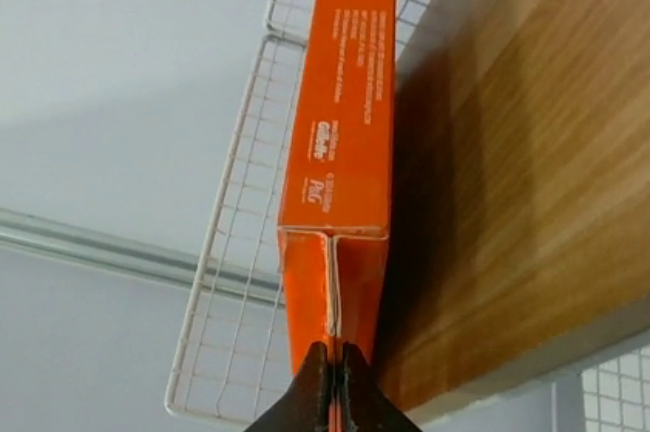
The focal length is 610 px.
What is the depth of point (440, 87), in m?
0.215
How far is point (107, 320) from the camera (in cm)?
66.7
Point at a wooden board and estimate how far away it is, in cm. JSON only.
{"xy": [618, 124], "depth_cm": 11.1}
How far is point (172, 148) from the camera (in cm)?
53.1
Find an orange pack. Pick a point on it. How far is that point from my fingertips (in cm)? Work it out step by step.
Where the fingertips would meet: at (335, 360), depth ≈ 14.9 cm
Orange pack: at (334, 224), depth ≈ 14.5 cm
Ahead = object depth - fingertip depth = 14.5 - 14.9 = -0.4 cm
Right of the fingertips ≈ 0.0 cm
Down from the fingertips ≈ -3.3 cm
Total distance = √(ahead² + right² + down²) = √((-0.4)² + 0.0² + (-3.3)²) = 3.3 cm
